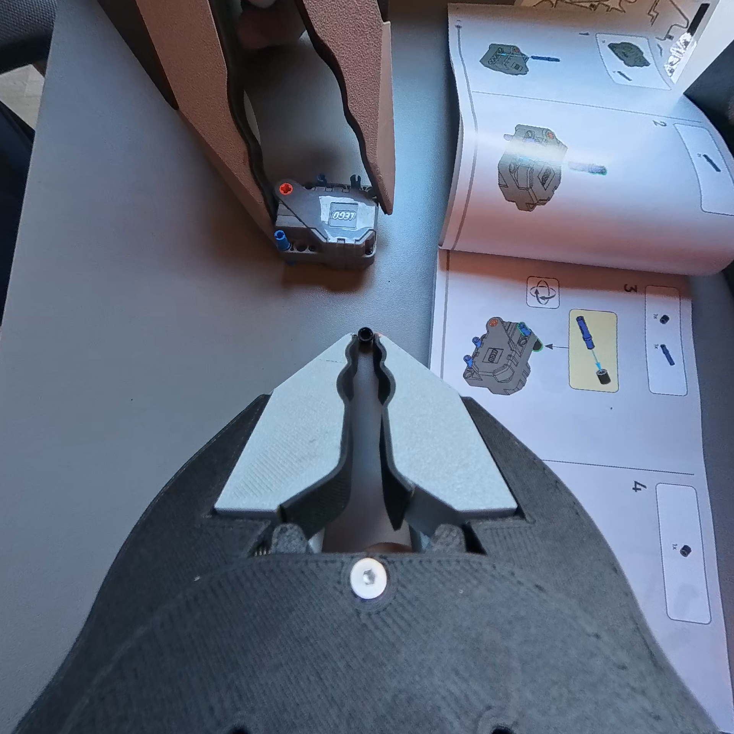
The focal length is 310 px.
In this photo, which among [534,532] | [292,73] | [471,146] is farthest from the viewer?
[292,73]

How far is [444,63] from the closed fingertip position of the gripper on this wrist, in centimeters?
18.2

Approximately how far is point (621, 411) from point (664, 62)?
0.709 ft

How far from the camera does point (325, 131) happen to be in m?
0.18

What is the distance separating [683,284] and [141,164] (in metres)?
0.30

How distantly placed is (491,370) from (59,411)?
209 mm

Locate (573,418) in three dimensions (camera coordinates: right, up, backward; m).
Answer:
(0.097, -0.024, -0.145)

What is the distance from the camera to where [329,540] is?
0.448ft

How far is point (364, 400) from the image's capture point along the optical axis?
0.15 metres

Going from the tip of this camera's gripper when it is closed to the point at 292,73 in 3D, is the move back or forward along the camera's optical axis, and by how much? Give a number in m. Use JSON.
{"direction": "forward", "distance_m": 0.035}

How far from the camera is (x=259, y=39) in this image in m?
0.16

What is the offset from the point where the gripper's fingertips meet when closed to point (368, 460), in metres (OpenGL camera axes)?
(0.001, -0.058, 0.009)

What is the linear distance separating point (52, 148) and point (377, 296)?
20.8 cm

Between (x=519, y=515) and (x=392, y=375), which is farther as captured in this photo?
(x=392, y=375)

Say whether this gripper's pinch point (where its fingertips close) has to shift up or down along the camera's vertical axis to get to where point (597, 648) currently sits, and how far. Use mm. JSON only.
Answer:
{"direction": "down", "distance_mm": 53}

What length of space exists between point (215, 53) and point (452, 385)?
0.16 m

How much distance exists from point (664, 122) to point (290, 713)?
246mm

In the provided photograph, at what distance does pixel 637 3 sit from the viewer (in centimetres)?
19.7

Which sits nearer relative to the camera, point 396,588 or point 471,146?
point 396,588

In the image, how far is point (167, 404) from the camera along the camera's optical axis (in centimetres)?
14.9

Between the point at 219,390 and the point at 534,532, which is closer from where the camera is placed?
the point at 534,532

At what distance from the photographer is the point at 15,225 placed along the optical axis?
0.20 meters

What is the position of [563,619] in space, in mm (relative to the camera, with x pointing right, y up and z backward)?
(29, -37, -45)

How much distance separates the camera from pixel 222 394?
150mm

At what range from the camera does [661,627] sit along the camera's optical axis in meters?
0.13

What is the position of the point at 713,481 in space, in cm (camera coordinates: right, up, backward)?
(15.7, -5.2, -14.0)

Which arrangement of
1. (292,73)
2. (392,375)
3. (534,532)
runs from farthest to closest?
1. (292,73)
2. (392,375)
3. (534,532)
